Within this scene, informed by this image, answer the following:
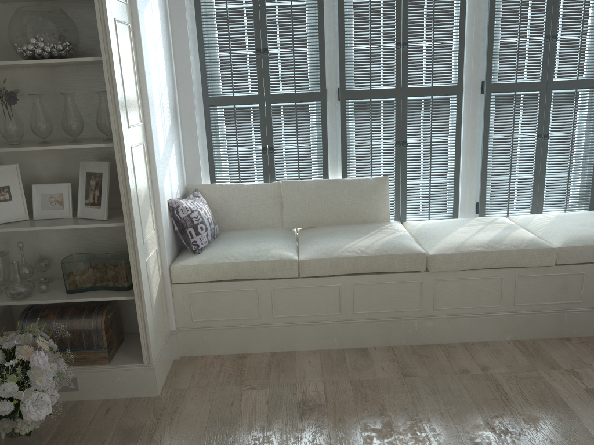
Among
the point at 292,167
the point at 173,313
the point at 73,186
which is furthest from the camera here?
the point at 292,167

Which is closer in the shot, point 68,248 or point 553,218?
point 68,248

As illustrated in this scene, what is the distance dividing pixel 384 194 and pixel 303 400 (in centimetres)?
160

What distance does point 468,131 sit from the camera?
12.3 ft

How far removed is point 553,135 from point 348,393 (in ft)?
7.83

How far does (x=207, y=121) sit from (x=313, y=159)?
813mm

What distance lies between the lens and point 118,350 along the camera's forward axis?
296cm

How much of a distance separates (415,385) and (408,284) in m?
0.61

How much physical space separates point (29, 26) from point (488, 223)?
116 inches

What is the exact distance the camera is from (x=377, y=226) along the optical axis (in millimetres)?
3568

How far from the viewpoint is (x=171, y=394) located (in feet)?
9.38

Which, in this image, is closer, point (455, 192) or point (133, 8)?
point (133, 8)

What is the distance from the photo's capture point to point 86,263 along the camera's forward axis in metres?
2.80

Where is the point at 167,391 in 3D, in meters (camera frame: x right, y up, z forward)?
(-0.72, -0.95, 2.88)

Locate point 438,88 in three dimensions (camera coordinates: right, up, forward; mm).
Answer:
(987, 938, 3595)

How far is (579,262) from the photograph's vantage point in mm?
3144

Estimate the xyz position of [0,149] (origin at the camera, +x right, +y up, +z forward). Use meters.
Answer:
(-1.46, 0.36, 2.54)

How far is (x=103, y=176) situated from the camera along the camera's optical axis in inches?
107

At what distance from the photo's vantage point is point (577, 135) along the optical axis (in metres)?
3.80

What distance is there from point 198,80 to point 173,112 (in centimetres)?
33

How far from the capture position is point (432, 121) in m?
3.66

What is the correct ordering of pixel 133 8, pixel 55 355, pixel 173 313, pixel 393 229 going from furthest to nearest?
pixel 393 229
pixel 173 313
pixel 133 8
pixel 55 355
